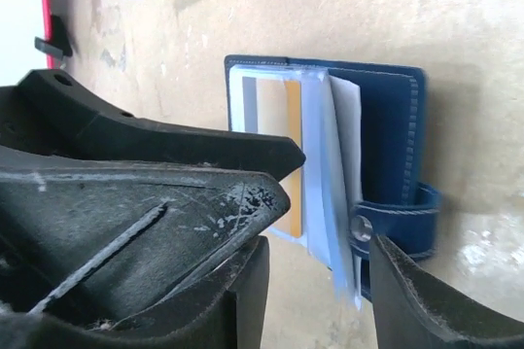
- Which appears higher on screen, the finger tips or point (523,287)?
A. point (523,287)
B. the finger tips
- B
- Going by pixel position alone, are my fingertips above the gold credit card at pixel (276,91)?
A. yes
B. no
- B
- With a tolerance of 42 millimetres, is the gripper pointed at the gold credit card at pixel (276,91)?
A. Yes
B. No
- A
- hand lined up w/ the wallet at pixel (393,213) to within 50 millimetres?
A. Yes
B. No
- A
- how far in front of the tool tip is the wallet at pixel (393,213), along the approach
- 7 millimetres
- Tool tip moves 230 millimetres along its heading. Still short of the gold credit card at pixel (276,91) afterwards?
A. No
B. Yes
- A
